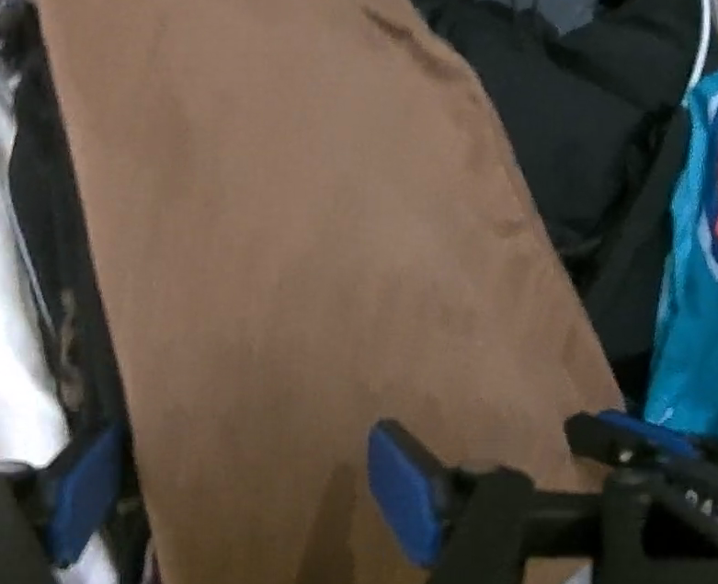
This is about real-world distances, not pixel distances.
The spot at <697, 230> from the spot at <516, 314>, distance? ~0.111 m
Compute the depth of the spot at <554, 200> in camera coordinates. ~0.399 m
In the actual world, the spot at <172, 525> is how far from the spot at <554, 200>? ~0.309 m
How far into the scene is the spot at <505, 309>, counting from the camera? ~0.296 m
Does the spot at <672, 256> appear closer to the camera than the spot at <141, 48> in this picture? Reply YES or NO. NO
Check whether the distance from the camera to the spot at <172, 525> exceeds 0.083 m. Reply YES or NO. YES
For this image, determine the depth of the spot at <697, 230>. ~0.315 m
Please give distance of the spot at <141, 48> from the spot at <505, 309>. ~0.186 m
